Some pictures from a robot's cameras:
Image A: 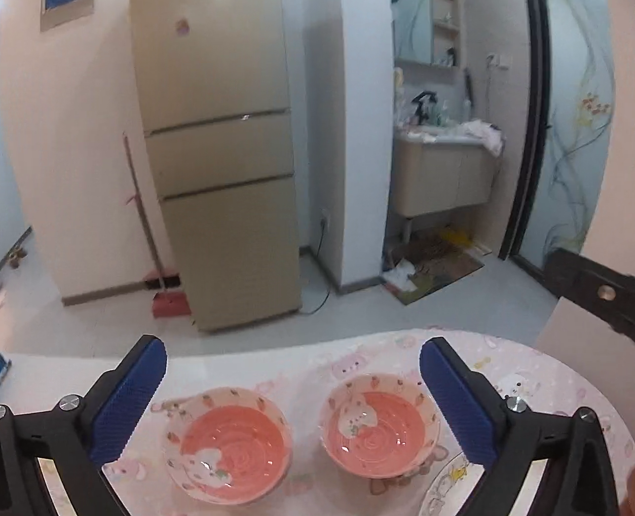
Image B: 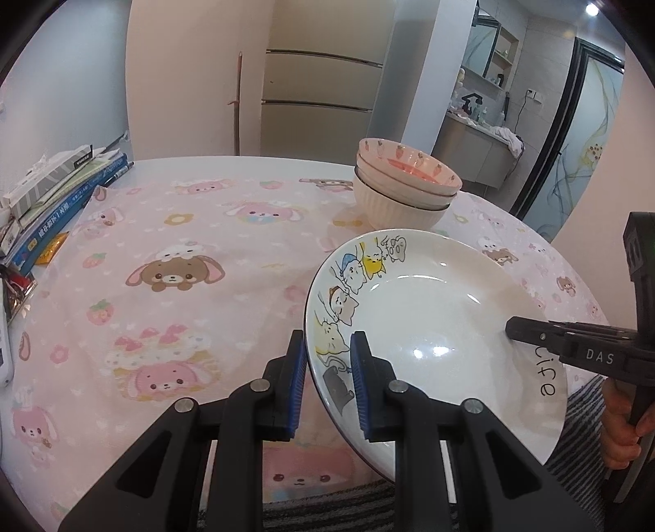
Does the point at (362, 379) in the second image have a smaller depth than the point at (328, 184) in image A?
yes

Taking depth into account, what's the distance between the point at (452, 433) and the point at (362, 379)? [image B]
0.04 m

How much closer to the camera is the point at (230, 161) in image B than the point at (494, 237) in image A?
1.55 m

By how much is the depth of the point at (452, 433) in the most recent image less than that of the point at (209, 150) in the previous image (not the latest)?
0.88 m

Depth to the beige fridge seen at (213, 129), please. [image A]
0.91 m

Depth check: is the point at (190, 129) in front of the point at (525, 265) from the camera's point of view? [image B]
no

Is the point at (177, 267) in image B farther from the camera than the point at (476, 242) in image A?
no

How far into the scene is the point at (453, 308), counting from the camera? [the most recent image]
0.19 m

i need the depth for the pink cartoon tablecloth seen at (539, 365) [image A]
0.36 m

